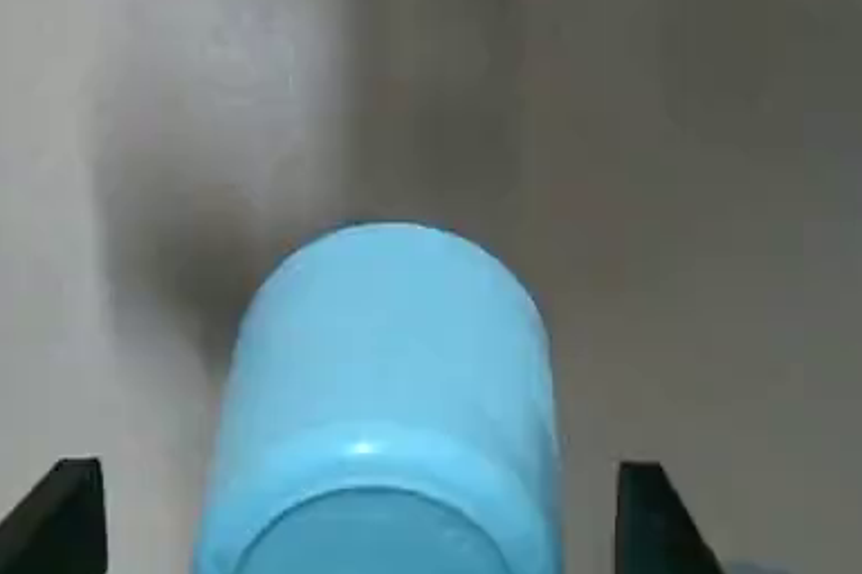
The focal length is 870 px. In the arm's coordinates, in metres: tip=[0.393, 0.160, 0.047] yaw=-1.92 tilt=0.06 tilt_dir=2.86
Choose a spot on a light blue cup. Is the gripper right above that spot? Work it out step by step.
Light blue cup: pixel (382, 487)
Where the gripper would land: (366, 478)
Offset right in the picture: about 0.005 m
Offset up in the picture: about 0.016 m
Picture right, in the arm's axes = (cos(yaw), sin(yaw)) = (cos(-1.92), sin(-1.92)) = (-0.342, -0.940)
Picture up, in the arm's axes = (-sin(yaw), cos(yaw)) = (0.940, -0.342)
Move = offset right * picture right + offset up * picture up = 0.005 * (-0.342, -0.940) + 0.016 * (0.940, -0.342) = (0.013, -0.010) m
New position = tip + move = (0.393, 0.160) + (0.013, -0.010) = (0.406, 0.150) m
Distance to move = sqrt(0.013^2 + (-0.010)^2) = 0.016 m
Lined up (within 0.02 m)? 0.016 < 0.02, so yes
